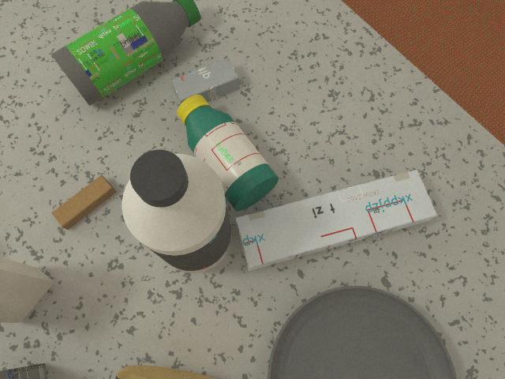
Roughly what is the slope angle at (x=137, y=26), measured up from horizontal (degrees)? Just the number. 20
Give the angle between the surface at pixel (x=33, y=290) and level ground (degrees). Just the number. 90
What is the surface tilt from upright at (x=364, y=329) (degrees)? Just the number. 90
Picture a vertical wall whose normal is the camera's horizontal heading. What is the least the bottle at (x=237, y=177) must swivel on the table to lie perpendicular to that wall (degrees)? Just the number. 36
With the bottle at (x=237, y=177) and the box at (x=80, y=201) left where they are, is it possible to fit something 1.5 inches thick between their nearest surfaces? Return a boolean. True
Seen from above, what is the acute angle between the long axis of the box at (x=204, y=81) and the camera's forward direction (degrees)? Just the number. 64
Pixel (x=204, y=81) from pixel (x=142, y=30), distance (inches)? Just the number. 2.9
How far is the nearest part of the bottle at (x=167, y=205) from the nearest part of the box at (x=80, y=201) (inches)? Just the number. 2.1
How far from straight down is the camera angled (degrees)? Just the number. 19
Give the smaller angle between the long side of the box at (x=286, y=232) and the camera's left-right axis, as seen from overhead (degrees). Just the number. 15
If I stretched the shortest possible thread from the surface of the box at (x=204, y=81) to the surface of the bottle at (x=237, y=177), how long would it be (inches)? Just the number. 0.3
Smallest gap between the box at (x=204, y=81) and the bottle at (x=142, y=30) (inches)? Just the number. 1.1
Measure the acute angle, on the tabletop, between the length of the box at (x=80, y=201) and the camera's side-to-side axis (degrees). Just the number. 42
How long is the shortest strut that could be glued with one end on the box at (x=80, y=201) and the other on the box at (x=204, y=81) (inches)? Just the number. 4.0
